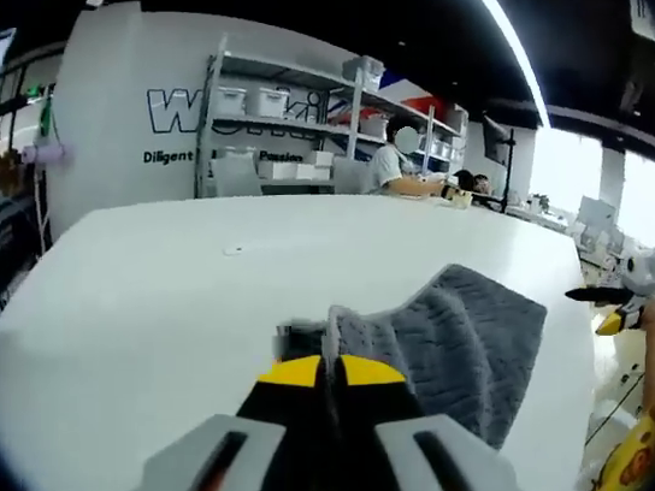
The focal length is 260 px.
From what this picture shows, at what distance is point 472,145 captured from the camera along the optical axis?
14.647 ft

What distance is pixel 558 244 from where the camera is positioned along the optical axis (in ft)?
2.764

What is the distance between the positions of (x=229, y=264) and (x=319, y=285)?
0.170 m

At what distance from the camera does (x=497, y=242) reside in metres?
0.747

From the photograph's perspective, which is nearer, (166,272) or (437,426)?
(437,426)

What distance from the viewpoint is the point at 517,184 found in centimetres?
418.7

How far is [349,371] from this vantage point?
0.346 ft

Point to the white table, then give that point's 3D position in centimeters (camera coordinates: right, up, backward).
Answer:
(145, 300), at (-26.1, -7.8, -28.8)

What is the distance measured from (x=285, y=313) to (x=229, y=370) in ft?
0.379

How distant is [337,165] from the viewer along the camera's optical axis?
2.294 m

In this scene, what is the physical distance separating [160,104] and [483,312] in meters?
2.688

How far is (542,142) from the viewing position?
11.675 ft

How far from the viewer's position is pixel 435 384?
169 mm

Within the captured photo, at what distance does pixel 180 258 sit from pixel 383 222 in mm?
640

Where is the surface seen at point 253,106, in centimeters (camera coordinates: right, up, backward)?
(-67.8, 122.6, -195.6)

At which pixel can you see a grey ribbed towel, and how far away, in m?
[458, 336], 0.222 m

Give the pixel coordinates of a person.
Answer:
[391, 167]

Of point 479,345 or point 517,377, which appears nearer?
point 517,377

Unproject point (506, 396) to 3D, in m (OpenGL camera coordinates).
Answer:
(0.147, -0.129, -0.146)

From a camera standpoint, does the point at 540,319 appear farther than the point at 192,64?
No
